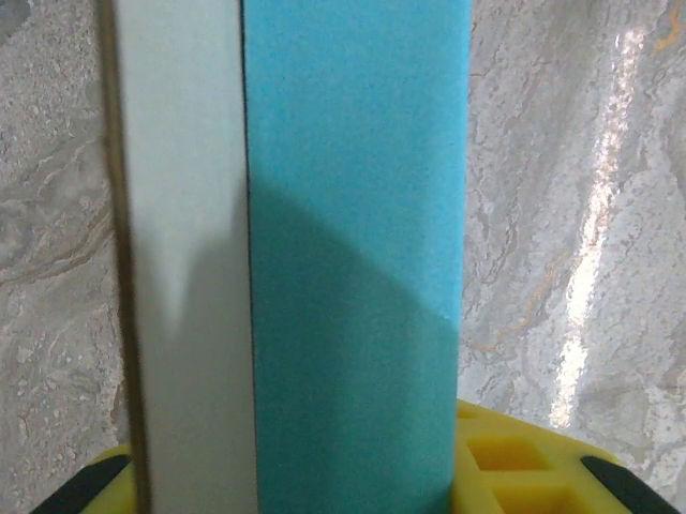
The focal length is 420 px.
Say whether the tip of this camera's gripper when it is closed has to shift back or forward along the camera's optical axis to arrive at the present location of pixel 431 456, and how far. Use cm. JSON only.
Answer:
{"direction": "back", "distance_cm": 3.4}

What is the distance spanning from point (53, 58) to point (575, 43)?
8.94 inches

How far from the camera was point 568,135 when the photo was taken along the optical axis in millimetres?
166

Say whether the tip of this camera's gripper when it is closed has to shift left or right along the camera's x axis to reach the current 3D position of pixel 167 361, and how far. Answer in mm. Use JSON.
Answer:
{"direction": "left", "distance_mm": 23}

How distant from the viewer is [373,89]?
5.4cm

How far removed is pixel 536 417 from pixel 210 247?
178 millimetres

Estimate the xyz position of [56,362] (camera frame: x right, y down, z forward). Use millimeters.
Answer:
(-150, 54, 214)

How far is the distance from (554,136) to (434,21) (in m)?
0.135

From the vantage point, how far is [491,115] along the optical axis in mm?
169

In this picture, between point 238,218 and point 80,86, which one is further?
point 80,86

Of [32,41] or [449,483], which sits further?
[32,41]

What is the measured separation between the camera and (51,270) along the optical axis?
207 millimetres

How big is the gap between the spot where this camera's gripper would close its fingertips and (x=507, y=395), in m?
0.116

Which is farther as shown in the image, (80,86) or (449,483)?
(80,86)

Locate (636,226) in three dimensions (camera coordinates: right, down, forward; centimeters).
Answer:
(11.5, -1.3, 16.7)

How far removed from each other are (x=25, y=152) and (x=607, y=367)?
0.284m

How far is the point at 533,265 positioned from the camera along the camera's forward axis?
174mm

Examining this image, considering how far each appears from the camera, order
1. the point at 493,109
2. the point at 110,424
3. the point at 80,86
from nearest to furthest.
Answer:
1. the point at 493,109
2. the point at 80,86
3. the point at 110,424

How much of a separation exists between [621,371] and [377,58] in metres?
0.180

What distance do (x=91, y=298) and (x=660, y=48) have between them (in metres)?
0.269

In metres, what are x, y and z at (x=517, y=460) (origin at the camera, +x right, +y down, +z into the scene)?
(0.027, 0.033, 0.068)

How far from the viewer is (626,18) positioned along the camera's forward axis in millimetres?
158

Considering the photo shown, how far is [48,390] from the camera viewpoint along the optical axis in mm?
217

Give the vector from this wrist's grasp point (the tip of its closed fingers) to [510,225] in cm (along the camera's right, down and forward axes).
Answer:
(6.6, -4.8, 8.1)

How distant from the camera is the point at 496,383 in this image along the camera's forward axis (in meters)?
0.183

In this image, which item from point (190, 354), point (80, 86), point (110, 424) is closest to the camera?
point (190, 354)

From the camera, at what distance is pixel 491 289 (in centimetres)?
17.8
